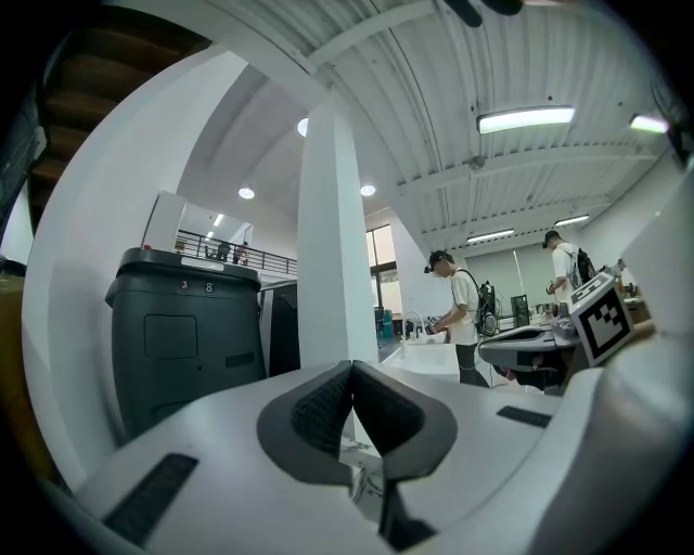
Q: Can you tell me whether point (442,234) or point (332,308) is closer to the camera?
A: Point (332,308).
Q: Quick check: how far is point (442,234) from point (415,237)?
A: 0.74 metres.
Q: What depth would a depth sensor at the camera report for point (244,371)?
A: 0.48 metres.
